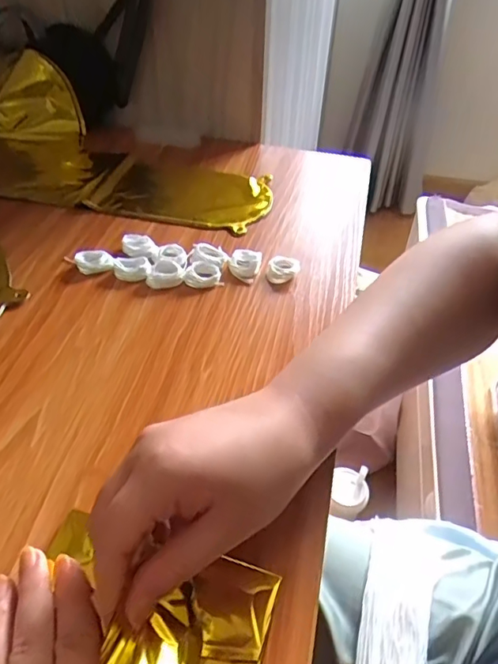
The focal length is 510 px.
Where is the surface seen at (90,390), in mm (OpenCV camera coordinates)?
(-110, 40, 355)

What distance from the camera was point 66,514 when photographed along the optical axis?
0.293 meters

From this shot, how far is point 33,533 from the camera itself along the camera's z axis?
28.2 centimetres

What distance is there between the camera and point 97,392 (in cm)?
35.4

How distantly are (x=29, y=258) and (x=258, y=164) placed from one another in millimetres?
306

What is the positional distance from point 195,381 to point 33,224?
264 mm

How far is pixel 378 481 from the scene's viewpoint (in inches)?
46.18

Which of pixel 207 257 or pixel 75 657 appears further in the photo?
pixel 207 257

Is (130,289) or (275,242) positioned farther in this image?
(275,242)

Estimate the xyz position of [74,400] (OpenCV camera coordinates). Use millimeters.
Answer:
(-119, 47, 350)

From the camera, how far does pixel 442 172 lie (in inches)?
81.30

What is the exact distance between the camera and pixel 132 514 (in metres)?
0.225

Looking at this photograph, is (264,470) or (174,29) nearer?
(264,470)

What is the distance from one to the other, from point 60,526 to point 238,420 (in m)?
0.122

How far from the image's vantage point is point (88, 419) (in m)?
0.339

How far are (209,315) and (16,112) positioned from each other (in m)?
0.442

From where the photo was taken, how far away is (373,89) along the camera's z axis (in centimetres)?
195.0

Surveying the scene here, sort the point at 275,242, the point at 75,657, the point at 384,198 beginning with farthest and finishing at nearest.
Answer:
the point at 384,198, the point at 275,242, the point at 75,657

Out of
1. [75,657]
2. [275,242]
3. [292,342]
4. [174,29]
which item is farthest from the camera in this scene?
[174,29]

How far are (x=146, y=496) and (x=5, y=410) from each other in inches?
6.73

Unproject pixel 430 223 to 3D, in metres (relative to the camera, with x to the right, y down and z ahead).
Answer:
(0.417, -0.250, 1.175)

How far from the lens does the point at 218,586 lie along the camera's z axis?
26.8cm

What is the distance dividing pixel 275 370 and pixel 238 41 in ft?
1.326
